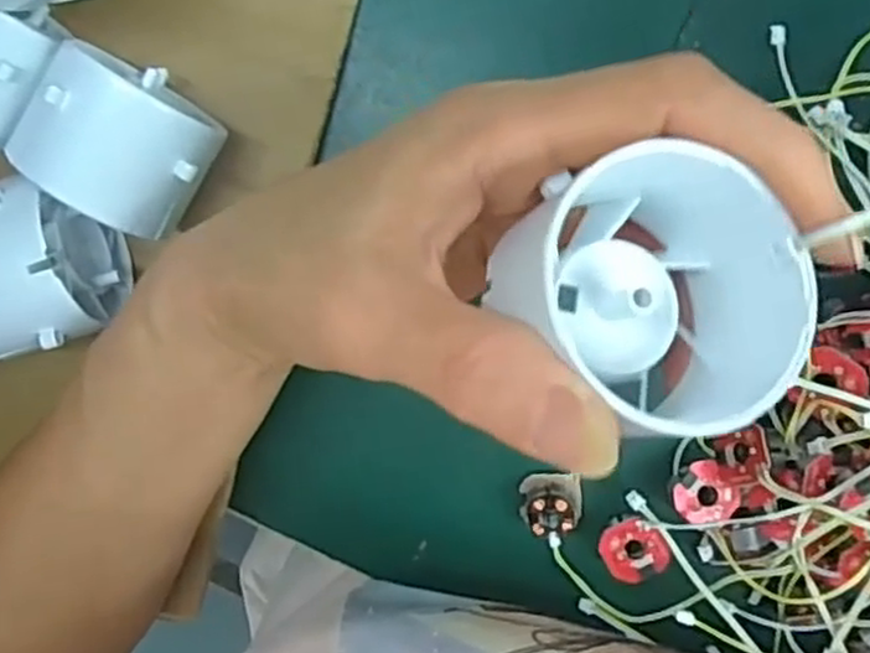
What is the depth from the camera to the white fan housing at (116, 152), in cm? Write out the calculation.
Opposite edges: (30, 95), (200, 187)
Real span across the view ≈ 5.4 cm
Span in pixels = √((200 - 30)² + (187 - 95)²) = 193 px
Focal length ≈ 860 px
Depth = focal length × real span / span in pixels = 860 × 5.4 / 193 = 24.1 cm
